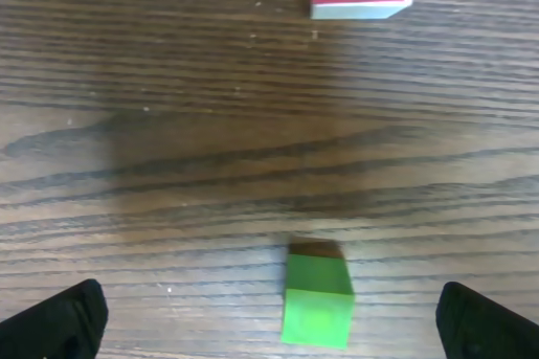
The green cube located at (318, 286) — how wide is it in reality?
About 25 mm.
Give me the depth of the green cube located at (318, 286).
About 131 mm.
